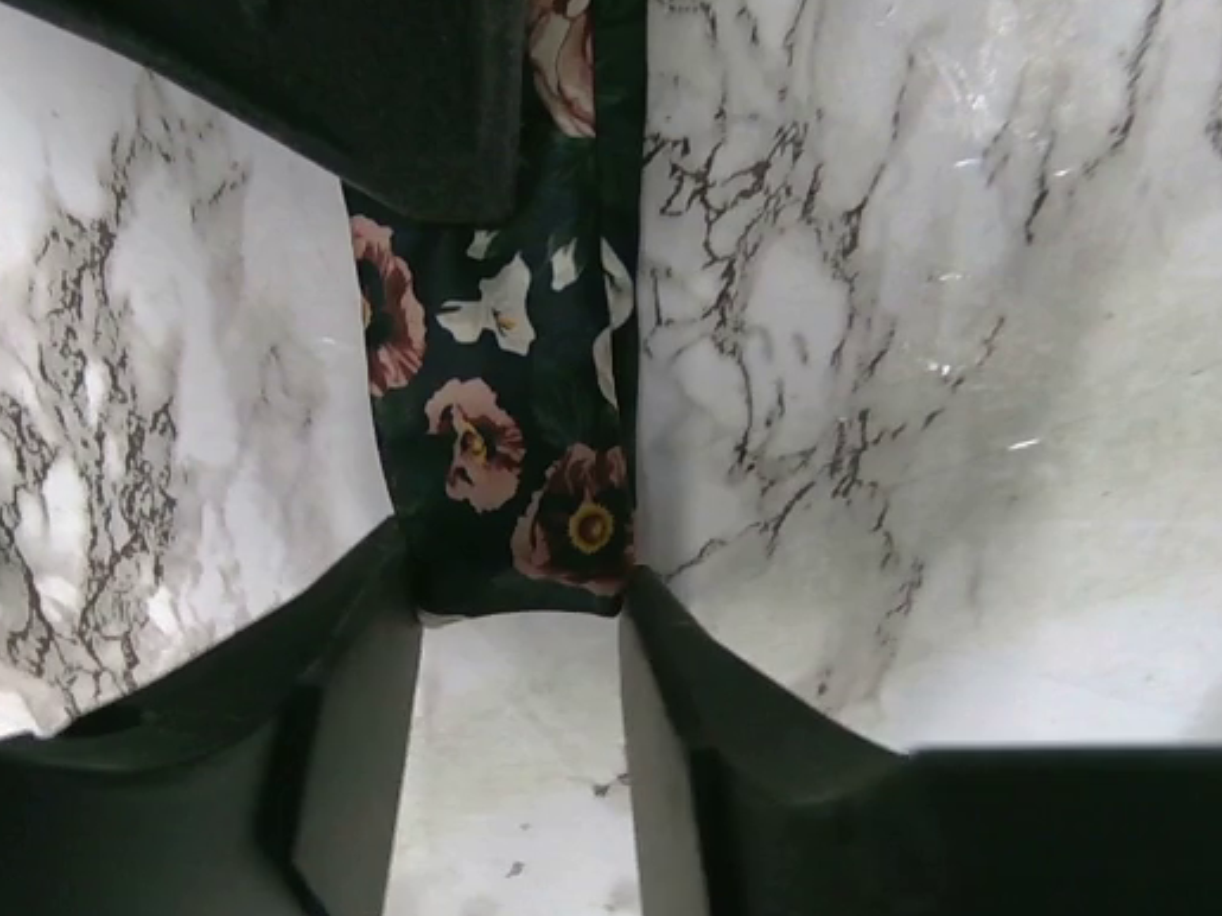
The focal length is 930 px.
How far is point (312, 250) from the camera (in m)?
0.131
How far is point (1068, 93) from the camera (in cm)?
10.8
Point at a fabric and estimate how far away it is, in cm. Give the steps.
Location: (497, 328)
Edge pixels: (355, 248), (638, 255)
Apparent size = √((638 - 355)² + (255 - 248)²) = 283 px
Physical size ≈ 3.7 cm
Distance = focal length × physical size / apparent size = 930 × 3.7 / 283 = 12.2 cm
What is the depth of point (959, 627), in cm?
15.0
